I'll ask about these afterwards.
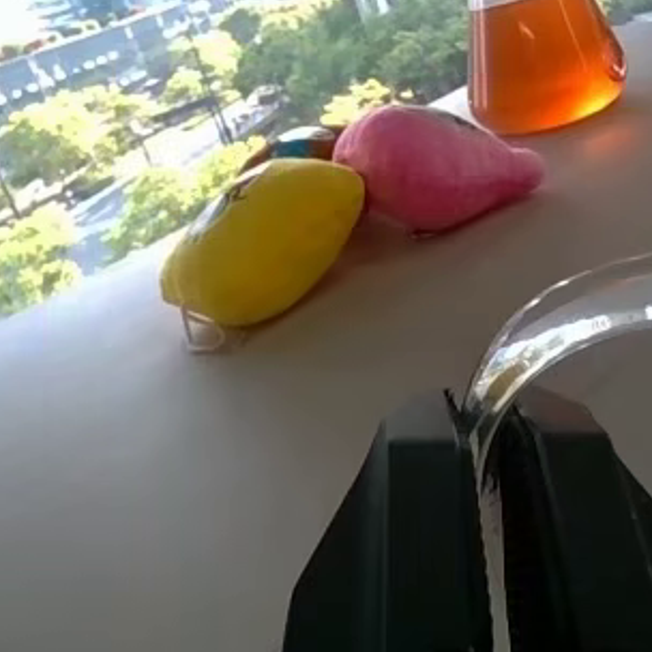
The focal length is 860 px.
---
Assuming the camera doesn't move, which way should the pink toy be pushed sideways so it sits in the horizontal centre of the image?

left

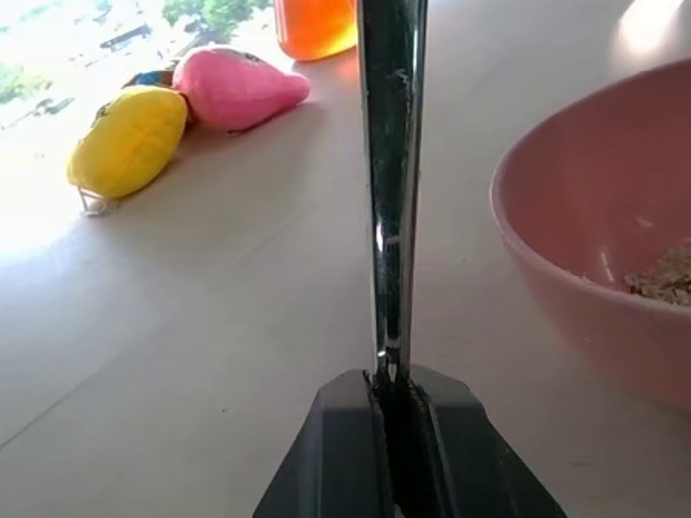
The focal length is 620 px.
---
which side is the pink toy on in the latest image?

left

